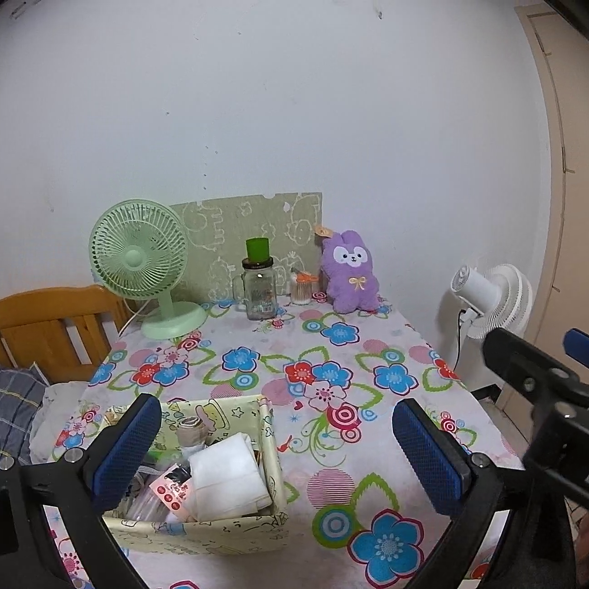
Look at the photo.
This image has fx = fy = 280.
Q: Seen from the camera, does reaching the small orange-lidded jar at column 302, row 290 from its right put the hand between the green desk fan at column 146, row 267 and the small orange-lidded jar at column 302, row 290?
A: No.
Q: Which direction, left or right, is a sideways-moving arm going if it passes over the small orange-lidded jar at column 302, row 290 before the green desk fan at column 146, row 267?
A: Left.
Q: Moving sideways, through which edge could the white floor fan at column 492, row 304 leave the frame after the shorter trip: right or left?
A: Right.
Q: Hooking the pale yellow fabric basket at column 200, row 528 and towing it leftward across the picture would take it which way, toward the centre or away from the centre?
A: Away from the centre.
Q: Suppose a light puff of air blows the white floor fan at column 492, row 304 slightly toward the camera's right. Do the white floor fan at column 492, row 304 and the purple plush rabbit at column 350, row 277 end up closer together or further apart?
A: Further apart.
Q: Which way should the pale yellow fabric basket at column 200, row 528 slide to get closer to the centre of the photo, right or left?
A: Right.
